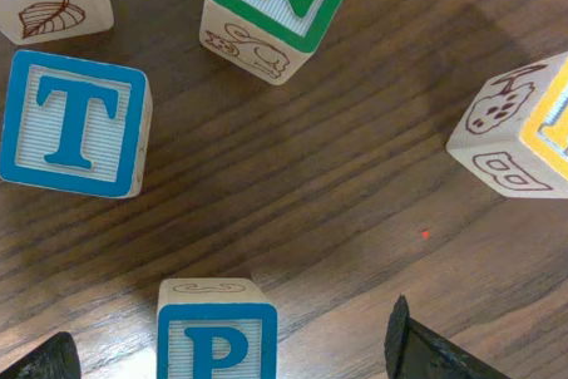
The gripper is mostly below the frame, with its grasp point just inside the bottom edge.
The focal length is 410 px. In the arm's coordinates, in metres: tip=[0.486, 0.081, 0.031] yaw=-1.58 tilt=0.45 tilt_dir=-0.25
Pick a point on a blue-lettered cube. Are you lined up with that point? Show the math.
Blue-lettered cube: pixel (77, 114)
Spot straight below the gripper: (223, 359)
Offset right in the image ≈ -0.034 m
Offset up in the image ≈ 0.057 m
Image right, in the arm's axes = (cos(yaw), sin(yaw)) = (cos(-1.58), sin(-1.58)) = (-0.009, -1.000)
Image up, in the arm's axes = (-sin(yaw), cos(yaw)) = (1.000, -0.009)
Move = offset right × image right + offset up × image up = -0.034 × (-0.009, -1.000) + 0.057 × (1.000, -0.009) = (0.057, 0.033) m
New position = tip + move = (0.486, 0.081) + (0.057, 0.033) = (0.543, 0.114) m
Length of the move = √(0.057² + 0.033²) = 0.066 m
Lined up (within 0.02 m)? 0.066 ≥ 0.02, so no
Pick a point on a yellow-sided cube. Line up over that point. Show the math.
Yellow-sided cube: pixel (539, 139)
Spot straight below the gripper: (223, 359)
Offset right in the image ≈ 0.084 m
Offset up in the image ≈ 0.056 m
Image right, in the arm's axes = (cos(yaw), sin(yaw)) = (cos(-1.58), sin(-1.58)) = (-0.009, -1.000)
Image up, in the arm's axes = (-sin(yaw), cos(yaw)) = (1.000, -0.009)
Move = offset right × image right + offset up × image up = 0.084 × (-0.009, -1.000) + 0.056 × (1.000, -0.009) = (0.055, -0.085) m
New position = tip + move = (0.486, 0.081) + (0.055, -0.085) = (0.541, -0.004) m
Length of the move = √(0.055² + (-0.085)²) = 0.101 m
Lined up before the move (within 0.02 m)? 0.101 ≥ 0.02, so no
